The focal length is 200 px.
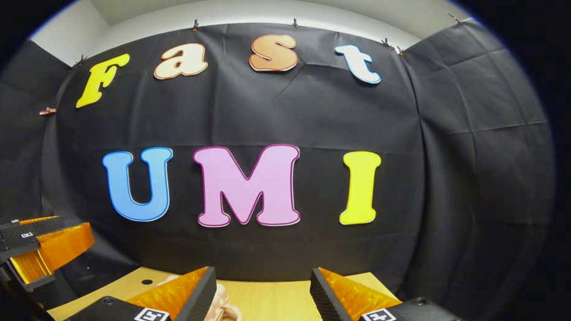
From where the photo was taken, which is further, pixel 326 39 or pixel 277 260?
pixel 326 39

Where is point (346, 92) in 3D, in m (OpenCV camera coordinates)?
(0.255, -0.323, 0.745)

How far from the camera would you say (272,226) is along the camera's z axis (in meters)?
0.636

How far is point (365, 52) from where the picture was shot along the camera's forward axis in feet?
2.730

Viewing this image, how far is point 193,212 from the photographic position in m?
0.601

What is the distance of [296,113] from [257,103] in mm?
142

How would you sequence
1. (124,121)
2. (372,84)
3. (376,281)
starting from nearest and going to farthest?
(124,121)
(376,281)
(372,84)

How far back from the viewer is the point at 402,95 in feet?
2.659

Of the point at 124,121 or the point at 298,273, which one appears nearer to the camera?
the point at 124,121

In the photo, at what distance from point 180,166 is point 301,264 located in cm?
61.2

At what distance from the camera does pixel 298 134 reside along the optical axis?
0.677 m

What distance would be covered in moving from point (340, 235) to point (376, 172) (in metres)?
0.304

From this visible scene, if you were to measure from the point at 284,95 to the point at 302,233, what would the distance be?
1.858 feet

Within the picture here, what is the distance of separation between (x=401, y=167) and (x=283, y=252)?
2.026 feet

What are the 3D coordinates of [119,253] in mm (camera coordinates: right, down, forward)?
(-736, 453, 550)

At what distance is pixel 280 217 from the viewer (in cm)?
63.2

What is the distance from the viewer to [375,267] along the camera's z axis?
695 mm

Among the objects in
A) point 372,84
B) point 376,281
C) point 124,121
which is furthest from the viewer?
point 372,84

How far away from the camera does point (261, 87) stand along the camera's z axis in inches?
27.08

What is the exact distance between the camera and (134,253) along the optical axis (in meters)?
0.569

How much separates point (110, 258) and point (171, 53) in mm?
1079

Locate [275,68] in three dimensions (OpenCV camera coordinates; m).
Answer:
(-0.026, -0.428, 0.721)

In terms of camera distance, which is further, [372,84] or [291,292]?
[372,84]
